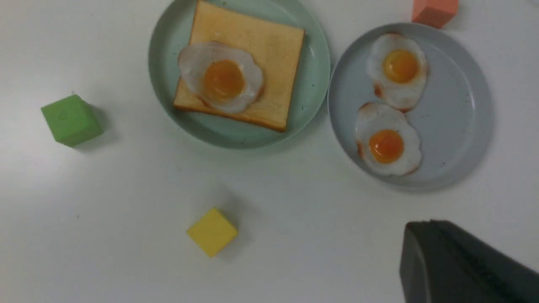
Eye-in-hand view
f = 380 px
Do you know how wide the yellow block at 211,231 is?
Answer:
Roughly 0.036 m.
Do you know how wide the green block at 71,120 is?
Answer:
Roughly 0.042 m.
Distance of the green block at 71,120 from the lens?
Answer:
Roughly 0.348 m.
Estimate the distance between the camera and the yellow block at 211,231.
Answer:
Roughly 0.355 m.
